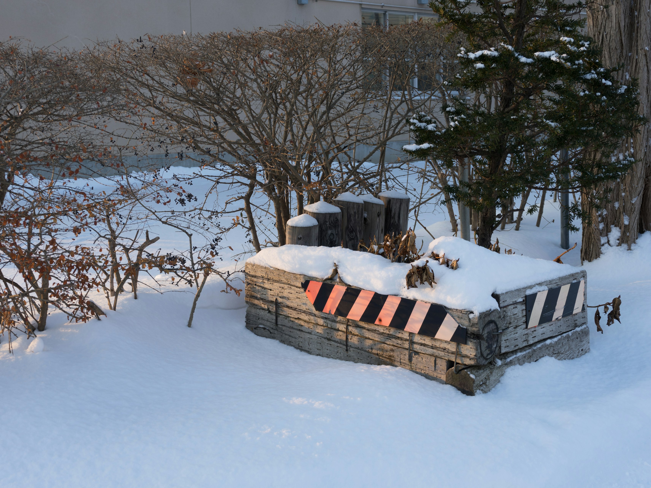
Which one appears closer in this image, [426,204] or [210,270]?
[210,270]

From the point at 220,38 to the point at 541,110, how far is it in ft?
10.3

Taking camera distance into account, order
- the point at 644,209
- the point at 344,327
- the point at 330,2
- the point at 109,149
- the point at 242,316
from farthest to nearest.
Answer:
the point at 330,2, the point at 109,149, the point at 644,209, the point at 242,316, the point at 344,327

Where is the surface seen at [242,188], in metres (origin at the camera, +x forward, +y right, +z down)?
(10.86, -1.64, -1.10)

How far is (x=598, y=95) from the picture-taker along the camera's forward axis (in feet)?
13.9

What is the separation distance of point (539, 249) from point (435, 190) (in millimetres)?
5651

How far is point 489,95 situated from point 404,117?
0.92m

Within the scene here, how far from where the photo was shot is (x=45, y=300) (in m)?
3.67

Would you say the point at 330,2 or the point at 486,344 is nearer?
the point at 486,344

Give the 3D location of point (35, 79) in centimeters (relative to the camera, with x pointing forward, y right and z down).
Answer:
(406, -218, -124)

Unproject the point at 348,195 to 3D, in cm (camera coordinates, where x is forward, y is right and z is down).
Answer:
(465, 20, -41)

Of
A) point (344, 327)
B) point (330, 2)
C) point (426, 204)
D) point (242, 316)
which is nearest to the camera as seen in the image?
point (344, 327)

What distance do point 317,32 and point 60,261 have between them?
10.7ft

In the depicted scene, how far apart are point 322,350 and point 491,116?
2.21 metres

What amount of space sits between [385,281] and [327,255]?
553 mm

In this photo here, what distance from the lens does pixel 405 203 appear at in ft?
15.5

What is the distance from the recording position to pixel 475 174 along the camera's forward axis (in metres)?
5.96

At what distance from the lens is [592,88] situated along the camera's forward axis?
436 centimetres

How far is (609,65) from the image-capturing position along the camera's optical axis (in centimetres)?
573

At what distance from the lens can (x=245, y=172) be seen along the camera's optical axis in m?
5.32

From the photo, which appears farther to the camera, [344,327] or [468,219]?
[468,219]

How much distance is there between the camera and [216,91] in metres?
5.09

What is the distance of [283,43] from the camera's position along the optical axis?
530 centimetres
